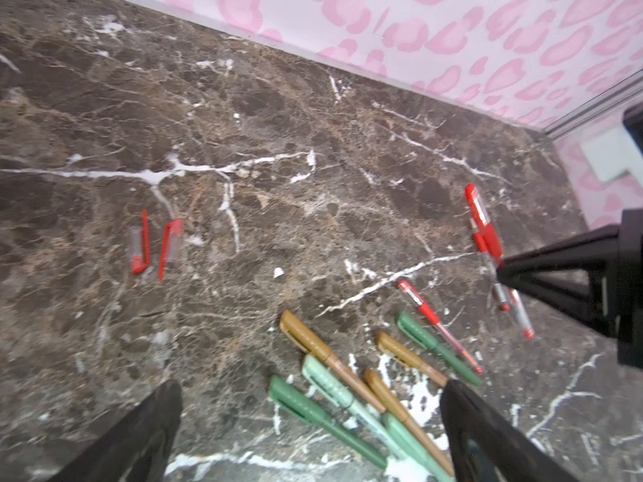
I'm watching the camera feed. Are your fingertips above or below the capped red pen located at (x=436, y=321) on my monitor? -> below
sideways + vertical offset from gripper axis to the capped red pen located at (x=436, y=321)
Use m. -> 0.151 to the right, 0.143 down
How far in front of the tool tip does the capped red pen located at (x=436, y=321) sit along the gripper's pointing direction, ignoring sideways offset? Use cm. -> 18.9
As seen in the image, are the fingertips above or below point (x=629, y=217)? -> below
